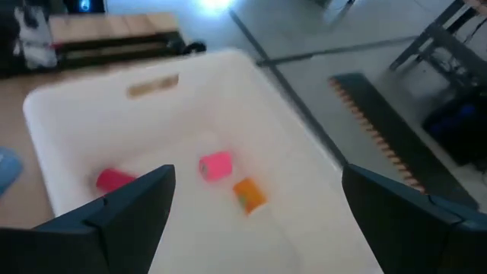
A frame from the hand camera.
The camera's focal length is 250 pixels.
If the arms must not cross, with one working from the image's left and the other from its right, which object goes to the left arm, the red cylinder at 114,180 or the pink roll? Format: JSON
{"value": "the red cylinder"}

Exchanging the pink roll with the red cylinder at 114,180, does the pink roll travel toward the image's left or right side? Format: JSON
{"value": "left"}

